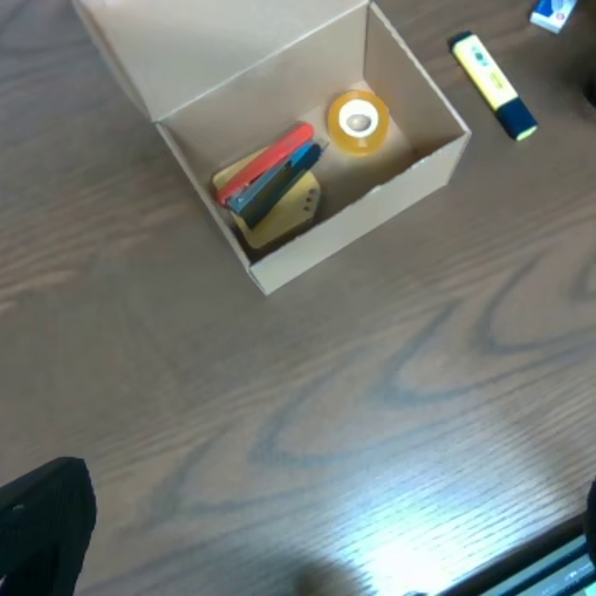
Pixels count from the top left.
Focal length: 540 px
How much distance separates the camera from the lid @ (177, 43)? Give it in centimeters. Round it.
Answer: It's about 42 centimeters away.
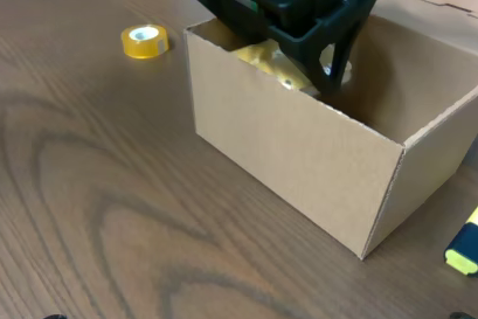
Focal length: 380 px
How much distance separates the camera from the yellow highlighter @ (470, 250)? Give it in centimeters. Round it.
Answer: It's about 25 centimeters away.
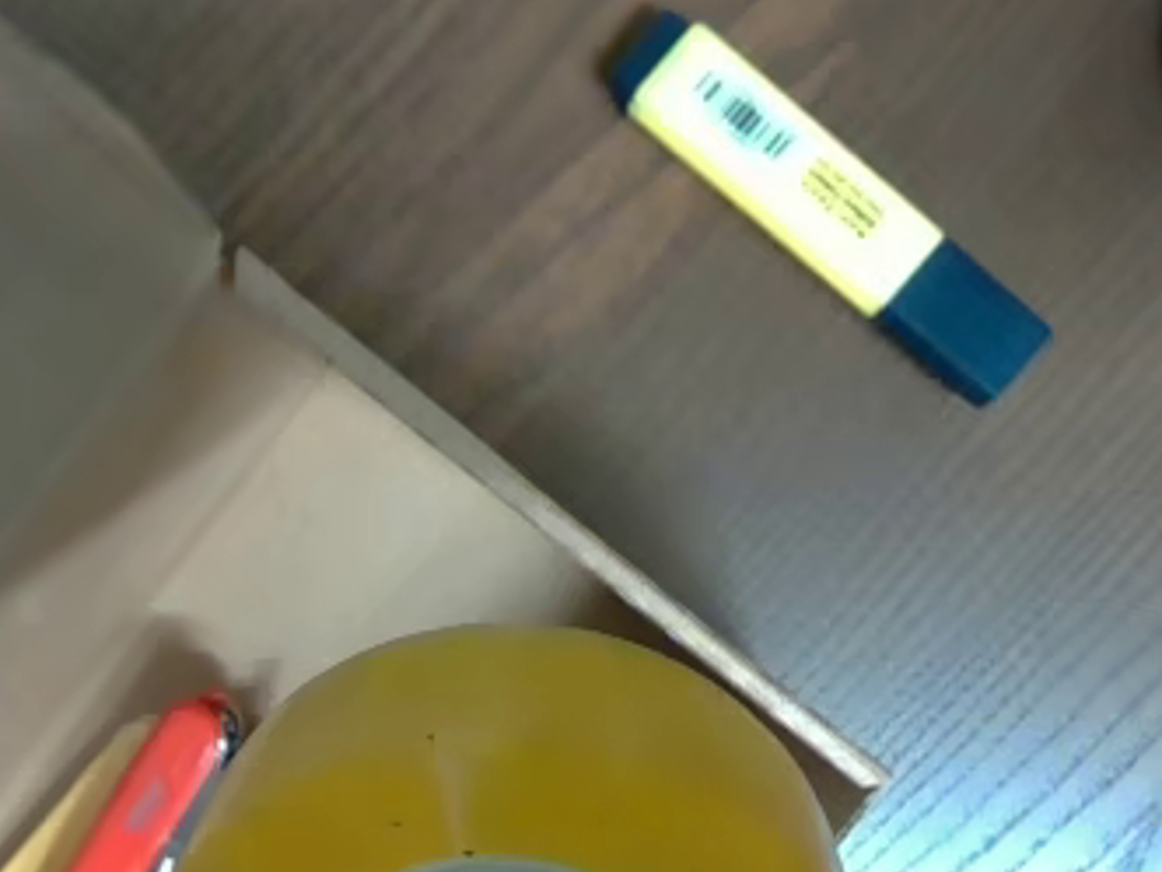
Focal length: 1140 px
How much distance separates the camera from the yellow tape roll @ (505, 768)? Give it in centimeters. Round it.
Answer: It's about 8 centimeters away.
